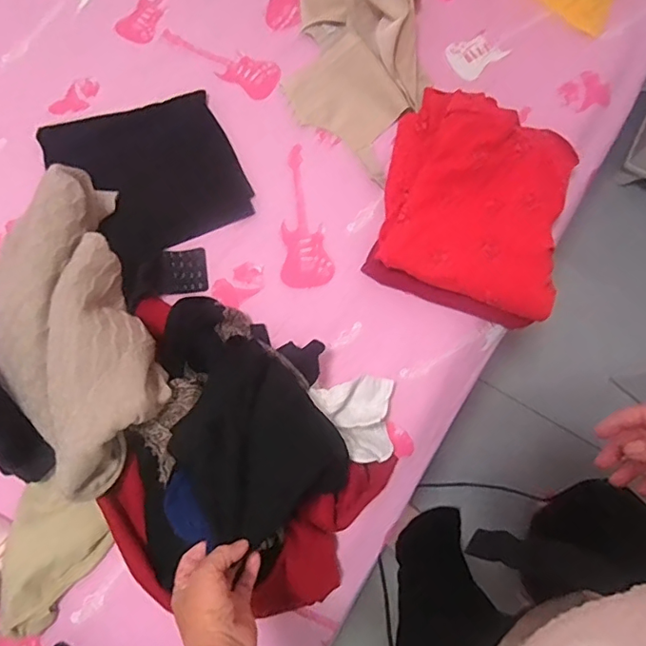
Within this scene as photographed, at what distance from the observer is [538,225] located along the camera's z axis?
764 millimetres

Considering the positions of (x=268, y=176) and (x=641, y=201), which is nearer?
(x=268, y=176)

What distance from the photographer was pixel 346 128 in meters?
0.842

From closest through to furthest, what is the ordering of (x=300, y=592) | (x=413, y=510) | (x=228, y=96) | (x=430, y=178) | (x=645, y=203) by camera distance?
1. (x=300, y=592)
2. (x=430, y=178)
3. (x=228, y=96)
4. (x=413, y=510)
5. (x=645, y=203)

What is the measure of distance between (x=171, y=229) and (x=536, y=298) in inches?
21.08

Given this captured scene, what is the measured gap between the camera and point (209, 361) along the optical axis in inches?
26.50

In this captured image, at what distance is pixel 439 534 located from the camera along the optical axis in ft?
3.800

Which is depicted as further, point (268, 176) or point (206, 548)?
point (268, 176)

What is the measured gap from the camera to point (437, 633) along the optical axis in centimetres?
103.9

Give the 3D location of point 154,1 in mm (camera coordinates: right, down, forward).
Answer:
(-271, -517, 857)

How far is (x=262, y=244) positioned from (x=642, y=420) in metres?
0.532

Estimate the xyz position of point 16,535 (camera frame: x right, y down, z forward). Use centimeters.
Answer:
(-37.7, 26.1, 66.4)

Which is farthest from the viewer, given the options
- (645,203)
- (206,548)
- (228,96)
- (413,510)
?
(645,203)

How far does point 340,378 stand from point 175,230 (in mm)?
335

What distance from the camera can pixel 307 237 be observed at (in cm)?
79.8

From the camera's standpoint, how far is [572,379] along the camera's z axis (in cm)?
126.3

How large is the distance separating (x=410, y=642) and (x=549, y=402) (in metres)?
0.605

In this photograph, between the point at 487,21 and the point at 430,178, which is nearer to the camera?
the point at 430,178

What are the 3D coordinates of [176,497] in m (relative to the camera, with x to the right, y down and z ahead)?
(-0.157, 0.187, 0.579)

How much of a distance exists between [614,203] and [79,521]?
1.470 meters

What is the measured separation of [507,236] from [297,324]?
326 millimetres

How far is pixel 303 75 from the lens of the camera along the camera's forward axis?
84.8 centimetres

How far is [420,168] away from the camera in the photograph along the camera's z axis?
767mm
